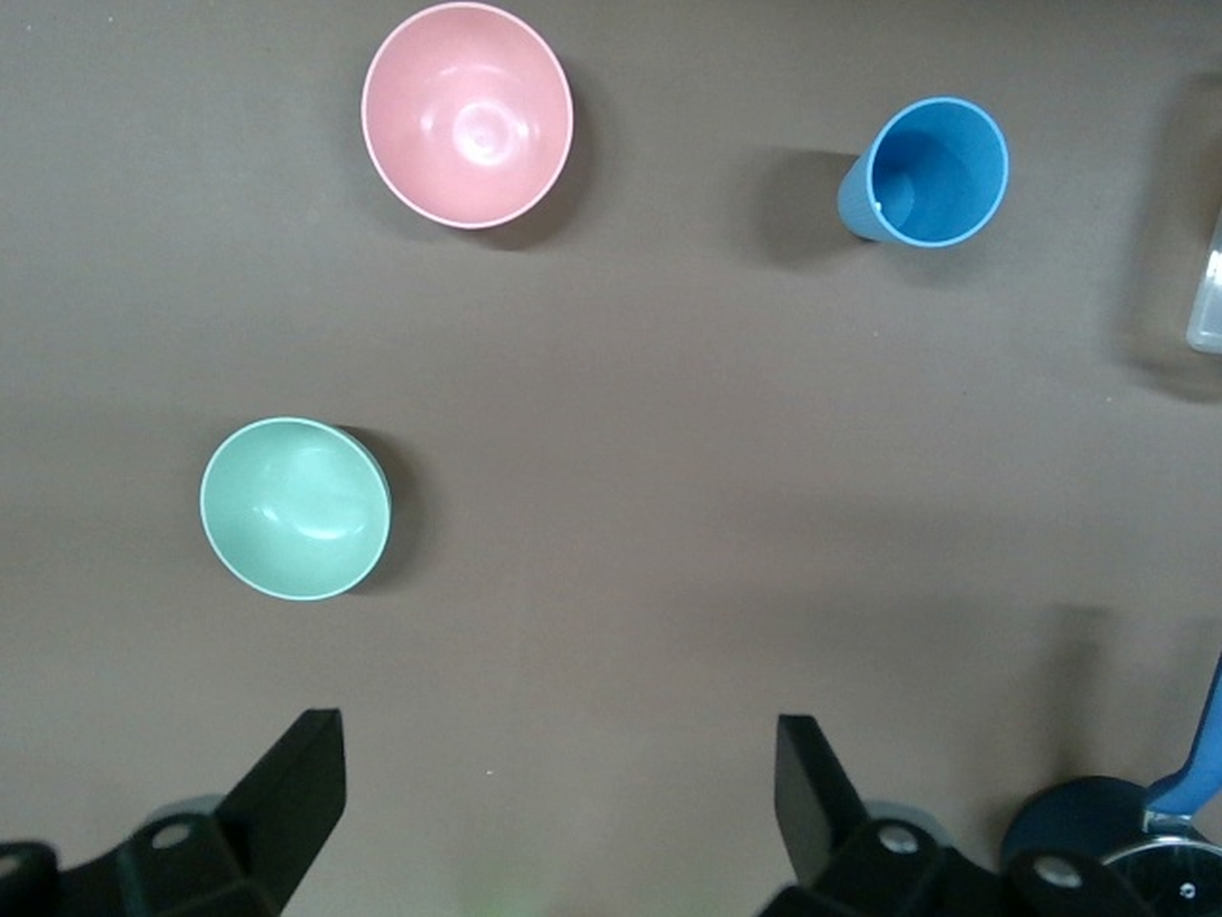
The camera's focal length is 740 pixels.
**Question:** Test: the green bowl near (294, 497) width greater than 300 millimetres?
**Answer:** No

